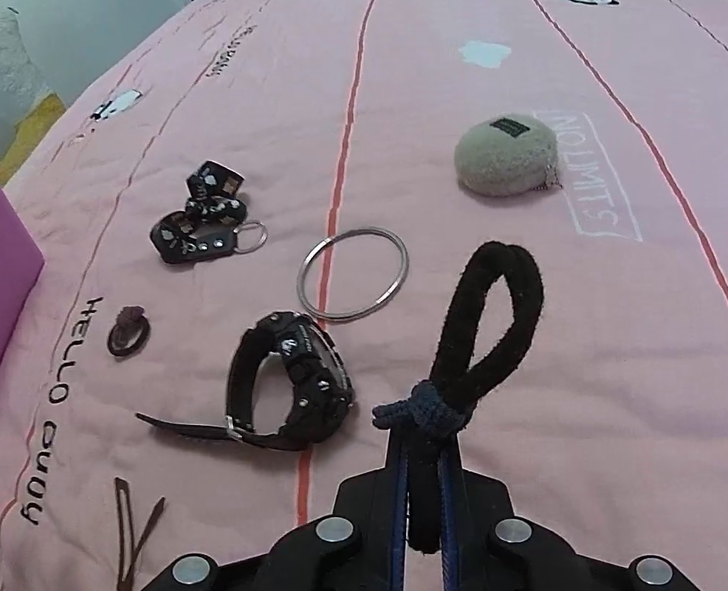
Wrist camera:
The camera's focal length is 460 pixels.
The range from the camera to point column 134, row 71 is 0.739 m.
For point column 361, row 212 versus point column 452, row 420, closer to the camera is point column 452, row 420.
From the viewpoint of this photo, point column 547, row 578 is 0.054 m away.
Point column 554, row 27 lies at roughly 0.473 m from the camera.
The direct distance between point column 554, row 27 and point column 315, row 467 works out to 0.568 m.
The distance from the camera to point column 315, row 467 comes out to 0.214 m.
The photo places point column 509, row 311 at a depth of 0.240 m.
